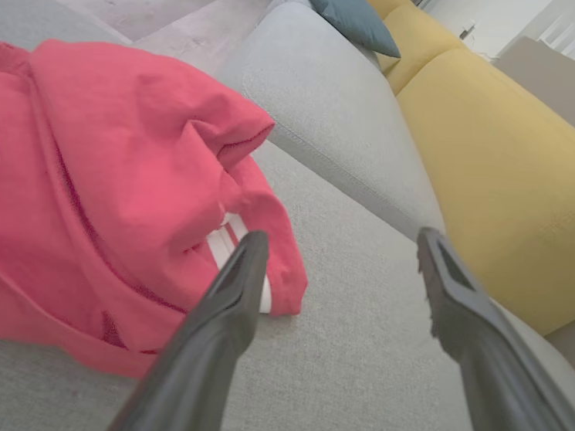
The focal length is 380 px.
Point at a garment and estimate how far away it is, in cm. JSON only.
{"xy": [39, 177], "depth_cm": 15.4}
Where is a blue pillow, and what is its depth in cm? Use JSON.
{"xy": [343, 11], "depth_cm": 155.4}
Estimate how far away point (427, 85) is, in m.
1.46
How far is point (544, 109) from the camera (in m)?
0.96
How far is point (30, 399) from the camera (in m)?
0.15
